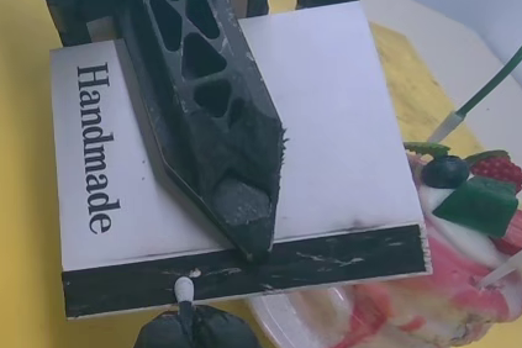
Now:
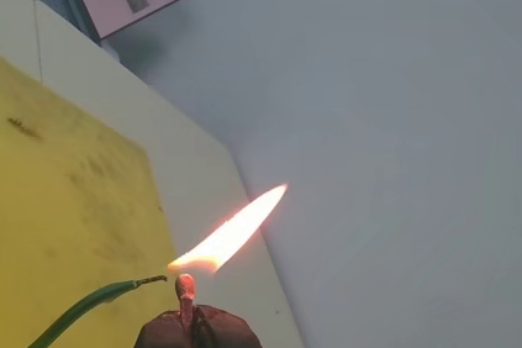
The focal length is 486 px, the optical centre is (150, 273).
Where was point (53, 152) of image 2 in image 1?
hidden
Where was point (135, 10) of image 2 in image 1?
out of view
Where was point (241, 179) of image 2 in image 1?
[501, 52]
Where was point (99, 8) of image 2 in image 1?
out of view
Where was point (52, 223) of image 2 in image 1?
hidden
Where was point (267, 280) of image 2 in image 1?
out of view
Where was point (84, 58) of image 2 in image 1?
out of view
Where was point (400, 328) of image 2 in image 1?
out of view
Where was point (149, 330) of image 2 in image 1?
on the gripper
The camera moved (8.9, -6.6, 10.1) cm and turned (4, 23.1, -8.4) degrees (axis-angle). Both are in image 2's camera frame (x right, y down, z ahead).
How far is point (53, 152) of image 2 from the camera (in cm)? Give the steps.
Same point in image 1: hidden, so can't triangulate
Estimated depth ≈ 39.6 cm
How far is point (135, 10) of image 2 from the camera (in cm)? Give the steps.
Same point in image 1: out of view, so can't triangulate
Estimated depth ≈ 105.0 cm
